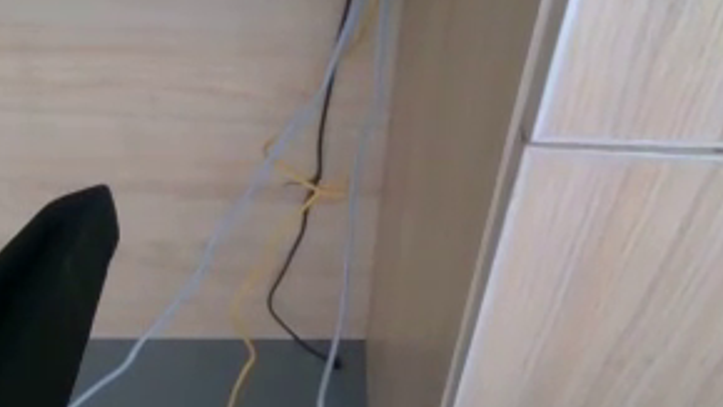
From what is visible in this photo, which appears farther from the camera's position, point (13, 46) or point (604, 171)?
point (13, 46)

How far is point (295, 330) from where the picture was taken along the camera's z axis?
1236 millimetres

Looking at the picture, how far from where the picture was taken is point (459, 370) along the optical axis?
476 mm

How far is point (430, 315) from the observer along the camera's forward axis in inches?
22.26

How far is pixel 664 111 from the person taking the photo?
34.3 centimetres

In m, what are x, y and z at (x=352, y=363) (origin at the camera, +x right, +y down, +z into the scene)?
(-0.008, 0.234, 1.198)

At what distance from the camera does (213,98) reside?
3.136ft

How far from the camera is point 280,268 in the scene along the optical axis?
3.756 ft

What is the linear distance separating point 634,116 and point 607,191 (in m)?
0.042

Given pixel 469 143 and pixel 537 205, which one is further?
pixel 469 143

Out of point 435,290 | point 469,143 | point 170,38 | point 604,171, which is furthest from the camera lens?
point 170,38

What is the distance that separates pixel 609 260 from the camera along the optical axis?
1.336ft

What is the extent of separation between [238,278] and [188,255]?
7.5cm

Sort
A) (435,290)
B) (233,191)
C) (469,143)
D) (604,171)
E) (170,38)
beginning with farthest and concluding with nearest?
1. (233,191)
2. (170,38)
3. (435,290)
4. (469,143)
5. (604,171)

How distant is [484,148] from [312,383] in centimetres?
83.5

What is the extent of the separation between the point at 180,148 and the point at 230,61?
0.140m

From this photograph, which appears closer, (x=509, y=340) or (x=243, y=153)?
(x=509, y=340)

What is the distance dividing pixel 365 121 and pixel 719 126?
0.638 meters

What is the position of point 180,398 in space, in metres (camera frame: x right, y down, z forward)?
(-0.247, 0.275, 1.166)

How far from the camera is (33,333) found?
0.327ft

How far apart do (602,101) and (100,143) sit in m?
0.771

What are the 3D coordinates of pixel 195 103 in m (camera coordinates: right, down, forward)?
(-0.182, -0.107, 0.959)

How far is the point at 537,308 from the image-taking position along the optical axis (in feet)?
1.423
